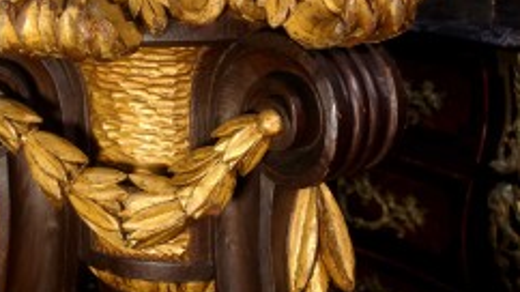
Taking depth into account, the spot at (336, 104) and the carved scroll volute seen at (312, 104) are 0.8 inches apart.
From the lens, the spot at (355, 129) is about 34.0 inches away.
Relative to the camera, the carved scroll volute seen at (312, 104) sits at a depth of 34.2 inches.
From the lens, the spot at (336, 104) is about 33.6 inches away.
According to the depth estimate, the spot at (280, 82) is 35.5 inches from the camera.
